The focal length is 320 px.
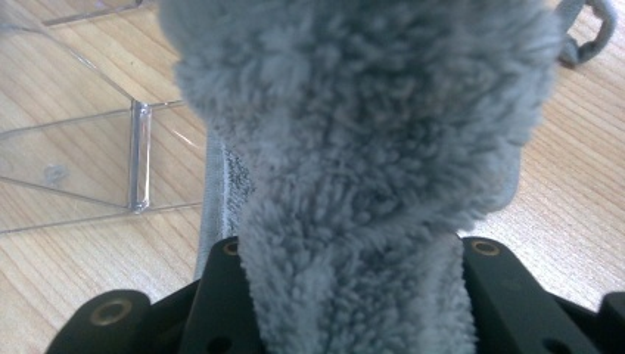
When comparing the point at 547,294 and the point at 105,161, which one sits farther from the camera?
the point at 105,161

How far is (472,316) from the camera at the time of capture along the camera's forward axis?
62 millimetres

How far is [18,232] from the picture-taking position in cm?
13.0

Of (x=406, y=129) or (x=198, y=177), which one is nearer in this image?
(x=406, y=129)

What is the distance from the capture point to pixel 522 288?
0.211 ft

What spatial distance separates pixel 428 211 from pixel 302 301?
2.8cm

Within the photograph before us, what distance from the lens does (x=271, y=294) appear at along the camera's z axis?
0.060 meters

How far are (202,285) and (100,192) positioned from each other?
0.297 ft

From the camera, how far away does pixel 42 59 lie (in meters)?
0.152

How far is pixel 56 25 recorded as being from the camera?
15.7 centimetres

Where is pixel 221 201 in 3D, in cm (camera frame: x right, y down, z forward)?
(-3.2, 0.9, 11.3)

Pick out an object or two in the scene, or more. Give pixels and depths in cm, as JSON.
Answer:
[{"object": "grey fluffy cloth", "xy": [354, 148], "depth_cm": 5.9}]

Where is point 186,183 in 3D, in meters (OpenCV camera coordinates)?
(-0.050, 0.003, 0.127)

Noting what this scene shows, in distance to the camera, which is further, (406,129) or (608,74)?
(608,74)

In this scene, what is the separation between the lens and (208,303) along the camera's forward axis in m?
0.062

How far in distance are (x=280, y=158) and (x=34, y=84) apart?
156mm

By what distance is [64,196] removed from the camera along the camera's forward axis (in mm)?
132

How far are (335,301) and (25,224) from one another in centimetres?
14.3
